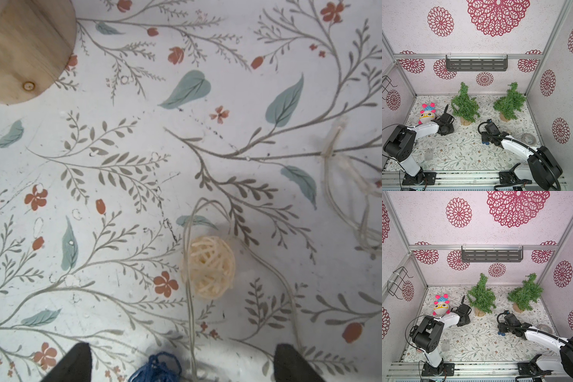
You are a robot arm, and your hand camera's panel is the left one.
the wicker ball near <208, 267>_width (centimeters):
2.7
